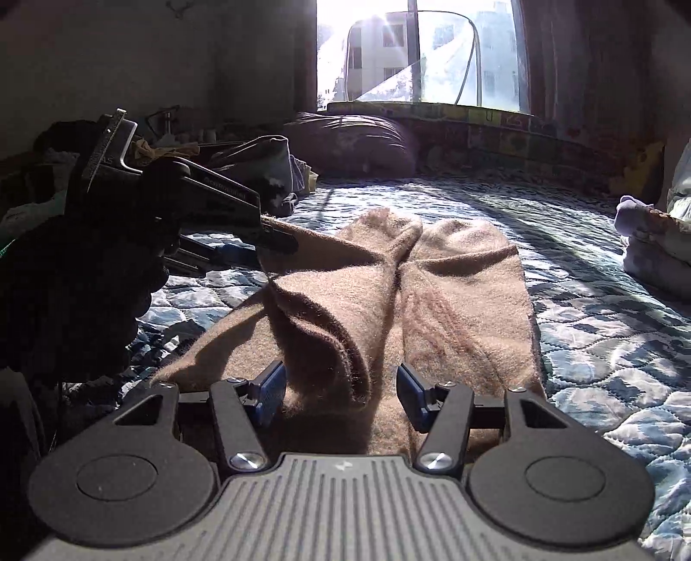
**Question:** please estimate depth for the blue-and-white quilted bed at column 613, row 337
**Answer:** 8.5 inches

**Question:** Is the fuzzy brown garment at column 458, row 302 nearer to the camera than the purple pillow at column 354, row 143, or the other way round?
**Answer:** The fuzzy brown garment

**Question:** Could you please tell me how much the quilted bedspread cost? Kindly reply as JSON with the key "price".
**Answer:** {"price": "can't tell from the photo"}

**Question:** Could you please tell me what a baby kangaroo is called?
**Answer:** A joey

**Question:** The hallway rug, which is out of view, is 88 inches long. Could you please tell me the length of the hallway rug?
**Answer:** 88 inches

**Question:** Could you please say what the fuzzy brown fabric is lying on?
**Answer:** It is lying on the quilted bed.

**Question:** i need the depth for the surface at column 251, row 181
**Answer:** 24.1 inches

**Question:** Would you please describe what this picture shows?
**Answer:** A gripper's view of a sunlit bedroom, where a fuzzy brown piece of fabric is being held by another gripper on a patterned quilted bed.

